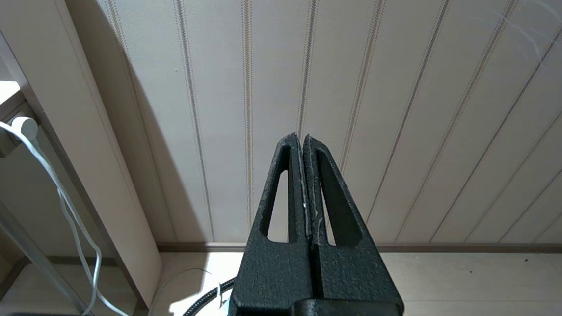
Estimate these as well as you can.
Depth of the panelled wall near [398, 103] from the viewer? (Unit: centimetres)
68.7 centimetres
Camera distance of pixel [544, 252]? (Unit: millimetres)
1009 millimetres
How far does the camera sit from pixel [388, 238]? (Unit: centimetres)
100.8 centimetres
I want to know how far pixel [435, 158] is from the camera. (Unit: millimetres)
784 millimetres
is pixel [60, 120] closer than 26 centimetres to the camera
No
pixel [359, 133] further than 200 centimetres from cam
No
